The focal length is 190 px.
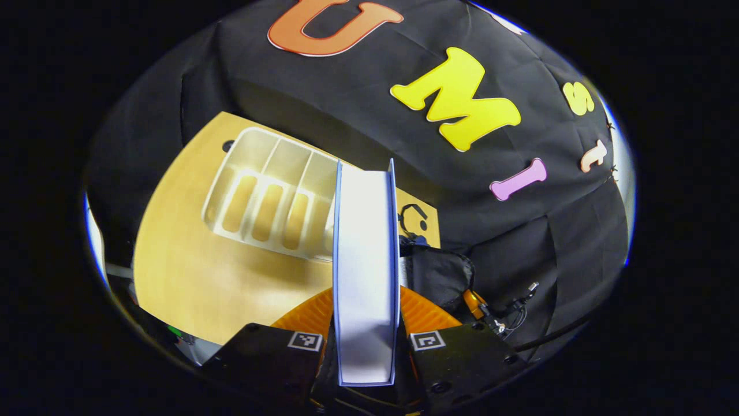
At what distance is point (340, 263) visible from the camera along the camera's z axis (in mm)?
106

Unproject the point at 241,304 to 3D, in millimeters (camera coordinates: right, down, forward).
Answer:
(-301, 252, 298)

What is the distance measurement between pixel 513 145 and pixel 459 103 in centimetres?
25.7

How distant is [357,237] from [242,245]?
1.302 feet

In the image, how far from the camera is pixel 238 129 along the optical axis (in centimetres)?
42.4

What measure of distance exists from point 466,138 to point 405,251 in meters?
0.469

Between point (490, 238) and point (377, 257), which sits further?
point (490, 238)

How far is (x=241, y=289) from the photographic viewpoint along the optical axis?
1.041 feet

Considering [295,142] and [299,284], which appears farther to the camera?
[299,284]

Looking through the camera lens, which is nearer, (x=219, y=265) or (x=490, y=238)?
(x=219, y=265)

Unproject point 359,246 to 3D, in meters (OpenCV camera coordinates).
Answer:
(-0.005, 0.025, 0.110)

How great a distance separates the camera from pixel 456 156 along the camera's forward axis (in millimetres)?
548

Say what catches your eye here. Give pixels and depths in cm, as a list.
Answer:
- schoolbag [439,268]: 51.8 cm
- white bookshelf [272,193]: 44.9 cm
- blue-covered book [365,253]: 10.8 cm

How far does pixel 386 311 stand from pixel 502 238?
99.2 centimetres

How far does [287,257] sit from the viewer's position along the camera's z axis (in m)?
0.425

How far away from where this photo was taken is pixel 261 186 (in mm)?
434

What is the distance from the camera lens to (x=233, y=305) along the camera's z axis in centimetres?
28.5

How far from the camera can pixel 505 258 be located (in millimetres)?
833
